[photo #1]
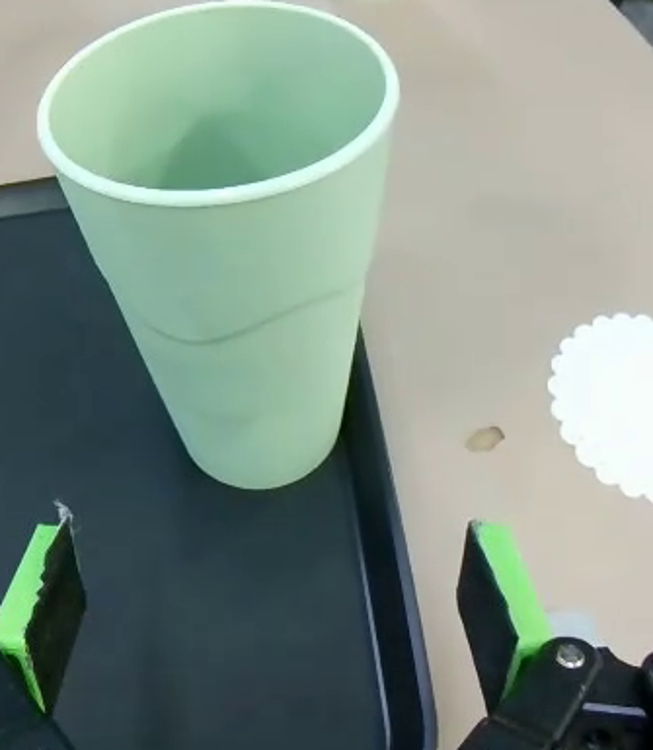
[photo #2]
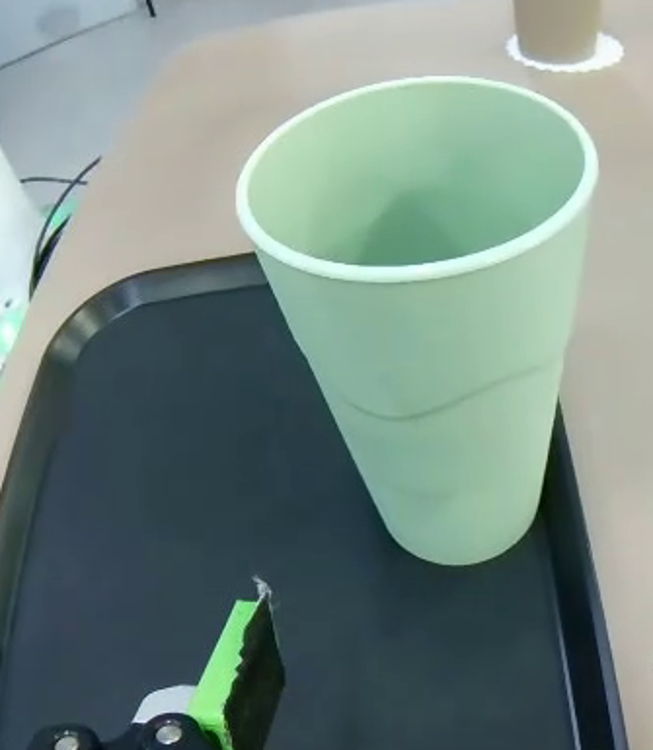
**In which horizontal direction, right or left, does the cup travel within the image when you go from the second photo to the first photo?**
Left

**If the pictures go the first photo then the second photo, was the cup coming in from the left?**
Yes

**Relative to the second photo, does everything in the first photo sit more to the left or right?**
Left

